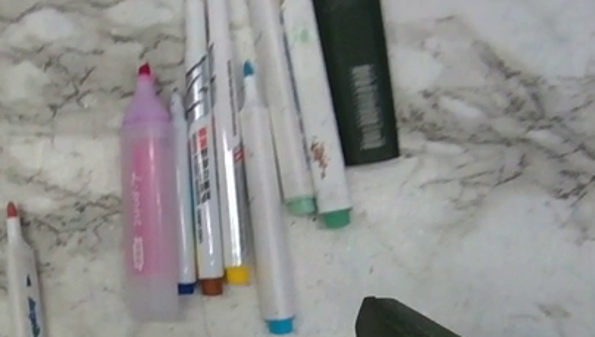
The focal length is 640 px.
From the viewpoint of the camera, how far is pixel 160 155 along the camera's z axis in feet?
0.810

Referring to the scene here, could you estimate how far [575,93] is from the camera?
28.7cm

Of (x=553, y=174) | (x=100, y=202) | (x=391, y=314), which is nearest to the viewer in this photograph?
(x=391, y=314)

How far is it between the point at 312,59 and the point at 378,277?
93 mm

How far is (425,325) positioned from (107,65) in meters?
0.190

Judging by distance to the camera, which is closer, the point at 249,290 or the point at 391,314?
the point at 391,314

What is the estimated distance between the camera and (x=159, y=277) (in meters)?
0.241

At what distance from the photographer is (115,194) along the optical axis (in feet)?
0.854

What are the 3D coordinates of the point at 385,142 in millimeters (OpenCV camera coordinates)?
(34, -10, 263)

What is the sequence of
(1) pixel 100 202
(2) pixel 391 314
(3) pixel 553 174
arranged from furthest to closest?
1. (3) pixel 553 174
2. (1) pixel 100 202
3. (2) pixel 391 314

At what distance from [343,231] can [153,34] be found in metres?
0.115

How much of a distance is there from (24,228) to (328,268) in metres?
0.129

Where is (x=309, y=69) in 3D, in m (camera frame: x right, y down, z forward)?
(0.004, -0.039, 0.263)

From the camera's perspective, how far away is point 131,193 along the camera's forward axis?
247 mm

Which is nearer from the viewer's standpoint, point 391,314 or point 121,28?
point 391,314

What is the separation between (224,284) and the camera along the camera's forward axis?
261 millimetres

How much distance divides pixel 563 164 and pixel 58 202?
0.211 meters

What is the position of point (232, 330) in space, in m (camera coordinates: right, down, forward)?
(-0.027, 0.067, 0.260)

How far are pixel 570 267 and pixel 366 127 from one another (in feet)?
0.342

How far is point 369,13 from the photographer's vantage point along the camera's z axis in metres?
0.265

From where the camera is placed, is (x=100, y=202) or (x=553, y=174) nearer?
(x=100, y=202)

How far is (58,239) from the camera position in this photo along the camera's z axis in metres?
0.255

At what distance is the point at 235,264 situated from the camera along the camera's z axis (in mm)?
253
